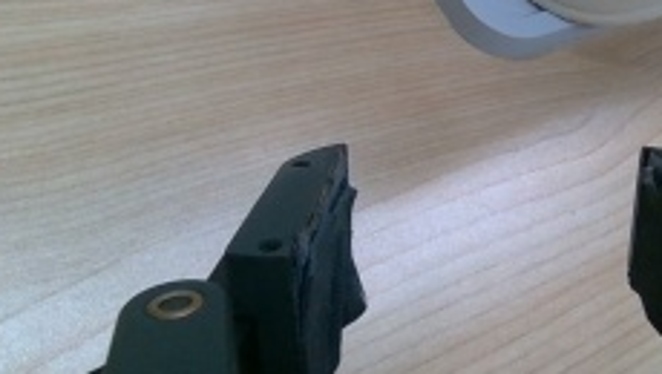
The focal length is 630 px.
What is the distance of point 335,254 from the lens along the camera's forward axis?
95mm

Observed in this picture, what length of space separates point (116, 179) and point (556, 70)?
0.152 meters

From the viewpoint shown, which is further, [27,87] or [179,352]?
[27,87]

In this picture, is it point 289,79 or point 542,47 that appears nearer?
point 289,79

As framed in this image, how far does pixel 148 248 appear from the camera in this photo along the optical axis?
0.166 m

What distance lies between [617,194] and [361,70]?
97 mm

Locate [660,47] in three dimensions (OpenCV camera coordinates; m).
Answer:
(0.136, -0.058, 0.240)

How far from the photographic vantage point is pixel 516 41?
0.690 feet

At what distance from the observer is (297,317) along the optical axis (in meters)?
0.078

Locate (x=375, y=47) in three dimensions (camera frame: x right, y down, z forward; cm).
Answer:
(1.5, -4.6, 20.8)

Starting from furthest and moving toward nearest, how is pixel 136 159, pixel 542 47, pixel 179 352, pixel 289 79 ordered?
1. pixel 542 47
2. pixel 289 79
3. pixel 136 159
4. pixel 179 352

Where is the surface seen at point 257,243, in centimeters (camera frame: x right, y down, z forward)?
(-0.9, 0.7, 7.9)

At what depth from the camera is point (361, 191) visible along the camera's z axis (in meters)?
0.185

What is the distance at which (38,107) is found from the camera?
17.6cm

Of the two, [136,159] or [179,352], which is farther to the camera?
[136,159]

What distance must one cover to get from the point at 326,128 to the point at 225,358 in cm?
13.1

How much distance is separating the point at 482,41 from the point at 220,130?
0.313ft

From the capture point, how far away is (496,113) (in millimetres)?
207

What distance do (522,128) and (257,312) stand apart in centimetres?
15.3

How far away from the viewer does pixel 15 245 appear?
0.527 ft

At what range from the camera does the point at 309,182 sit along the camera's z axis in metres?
0.096

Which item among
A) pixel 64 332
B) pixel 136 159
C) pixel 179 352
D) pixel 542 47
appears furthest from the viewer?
pixel 542 47
